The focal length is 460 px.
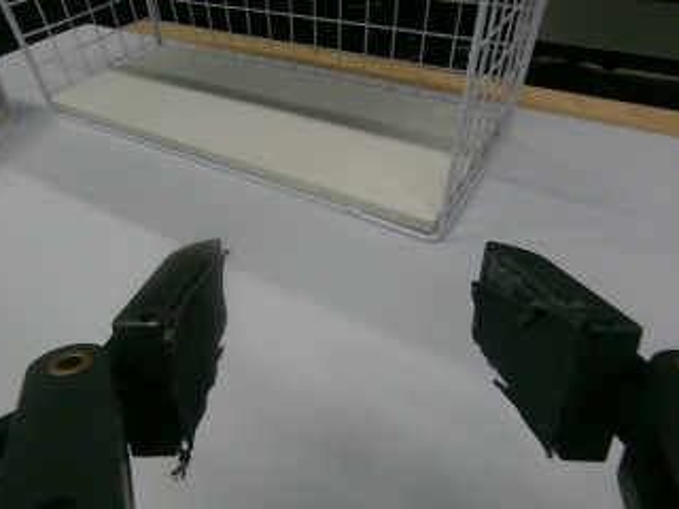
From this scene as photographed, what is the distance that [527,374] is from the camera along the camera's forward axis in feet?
0.280

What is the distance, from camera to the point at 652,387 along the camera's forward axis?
0.067 meters

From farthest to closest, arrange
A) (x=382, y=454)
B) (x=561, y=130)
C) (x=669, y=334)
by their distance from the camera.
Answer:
(x=561, y=130) → (x=669, y=334) → (x=382, y=454)

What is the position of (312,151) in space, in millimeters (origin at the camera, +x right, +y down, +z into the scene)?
(-21, -78, 348)

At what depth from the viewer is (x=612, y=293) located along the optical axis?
0.266m

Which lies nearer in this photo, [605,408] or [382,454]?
[605,408]

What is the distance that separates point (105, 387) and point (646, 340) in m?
0.261

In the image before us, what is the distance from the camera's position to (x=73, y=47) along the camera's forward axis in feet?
1.853

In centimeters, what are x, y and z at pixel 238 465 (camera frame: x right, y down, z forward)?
(-4.3, 9.0, 19.4)

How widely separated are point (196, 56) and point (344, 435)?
44.6 centimetres

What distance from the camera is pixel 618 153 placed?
1.211 ft

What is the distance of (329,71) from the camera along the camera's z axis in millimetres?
454

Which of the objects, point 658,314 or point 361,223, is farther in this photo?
point 361,223

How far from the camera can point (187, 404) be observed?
0.075 metres

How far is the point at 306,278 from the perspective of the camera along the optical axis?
0.272m

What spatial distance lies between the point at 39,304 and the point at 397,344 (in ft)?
0.678

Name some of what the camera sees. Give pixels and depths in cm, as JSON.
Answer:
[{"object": "rack", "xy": [302, 109], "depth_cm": 39.6}]

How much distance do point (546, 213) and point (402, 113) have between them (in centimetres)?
14.3
